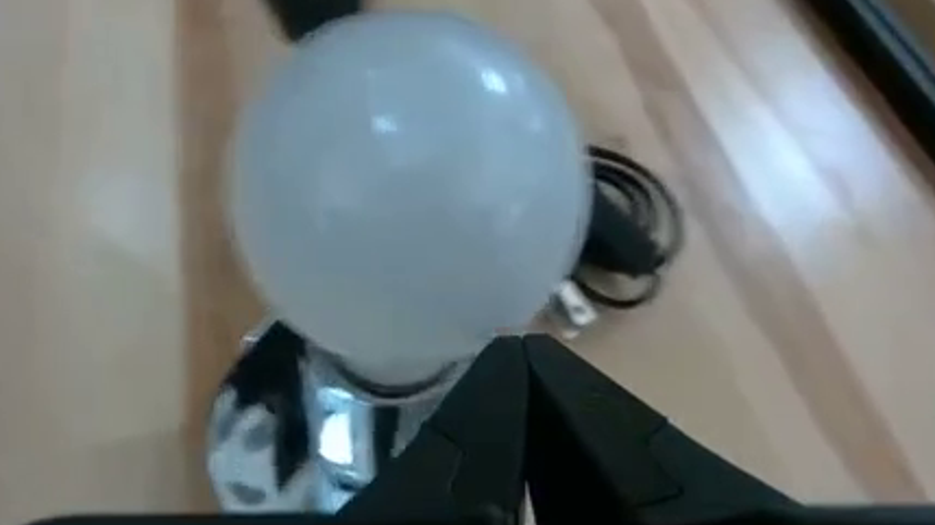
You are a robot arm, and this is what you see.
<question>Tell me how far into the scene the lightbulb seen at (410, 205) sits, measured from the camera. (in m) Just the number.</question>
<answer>0.114</answer>
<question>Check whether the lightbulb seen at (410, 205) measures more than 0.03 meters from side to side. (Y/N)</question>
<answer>Y.</answer>
